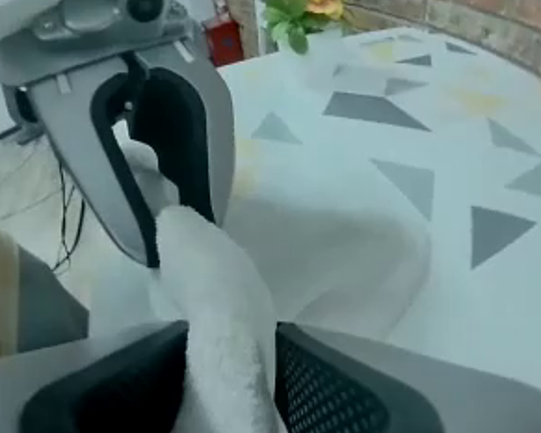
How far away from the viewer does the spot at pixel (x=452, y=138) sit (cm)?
24.8 cm.
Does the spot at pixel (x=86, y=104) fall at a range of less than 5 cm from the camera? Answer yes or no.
no
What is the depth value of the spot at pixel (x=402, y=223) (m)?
0.196 m from the camera.
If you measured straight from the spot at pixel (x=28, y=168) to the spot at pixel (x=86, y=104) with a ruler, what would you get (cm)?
Estimated: 235.6 cm.
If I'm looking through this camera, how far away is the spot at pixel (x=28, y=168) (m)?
1.647 m, roughly.
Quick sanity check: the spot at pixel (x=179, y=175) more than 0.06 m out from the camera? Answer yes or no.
yes
